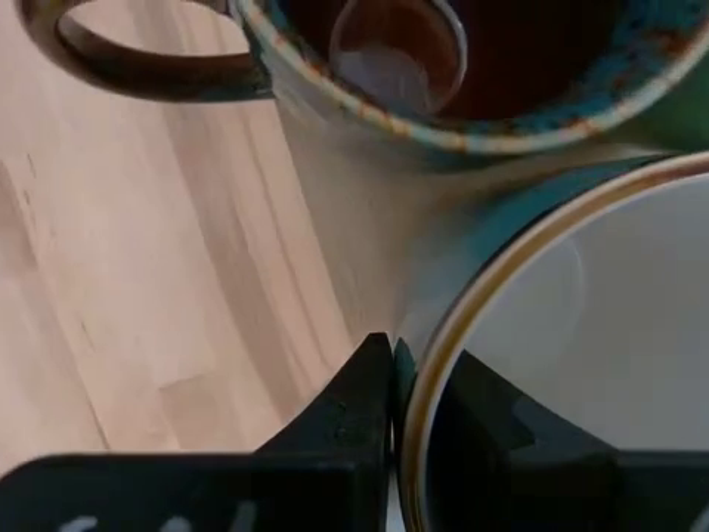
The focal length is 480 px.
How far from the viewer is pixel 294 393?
0.35m

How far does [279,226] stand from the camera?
0.34 metres

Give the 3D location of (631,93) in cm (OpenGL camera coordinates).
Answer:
(5.6, 3.5, -9.5)

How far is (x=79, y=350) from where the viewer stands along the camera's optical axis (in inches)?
13.24

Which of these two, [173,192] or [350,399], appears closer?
[350,399]

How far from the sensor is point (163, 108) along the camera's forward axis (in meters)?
0.33

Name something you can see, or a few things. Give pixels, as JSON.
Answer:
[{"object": "dark mug", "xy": [458, 74]}, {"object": "upright teal mug", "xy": [606, 281]}]

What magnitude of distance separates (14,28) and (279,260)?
0.23 m

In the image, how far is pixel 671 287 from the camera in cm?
11.4

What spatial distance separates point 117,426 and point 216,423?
0.07 m

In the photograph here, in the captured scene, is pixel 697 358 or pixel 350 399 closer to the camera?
pixel 350 399

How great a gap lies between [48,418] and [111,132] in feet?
0.67

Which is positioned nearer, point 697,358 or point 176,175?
point 697,358

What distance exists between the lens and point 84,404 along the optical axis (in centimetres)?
34.0

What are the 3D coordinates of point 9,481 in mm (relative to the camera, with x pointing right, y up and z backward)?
(-25, -16, -36)

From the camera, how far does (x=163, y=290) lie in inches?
13.30

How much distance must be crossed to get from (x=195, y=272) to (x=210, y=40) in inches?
6.23

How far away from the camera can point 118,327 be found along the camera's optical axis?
0.34 m
